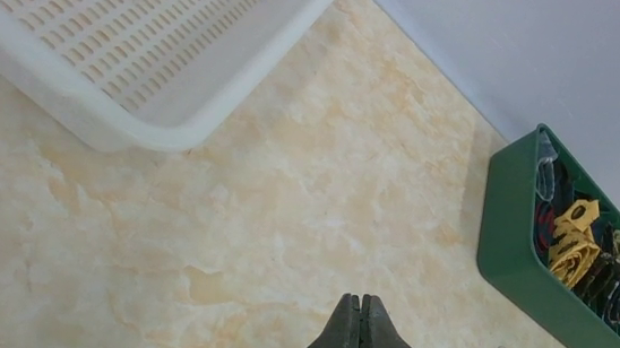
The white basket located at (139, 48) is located 333mm from the end effector's fingertips.
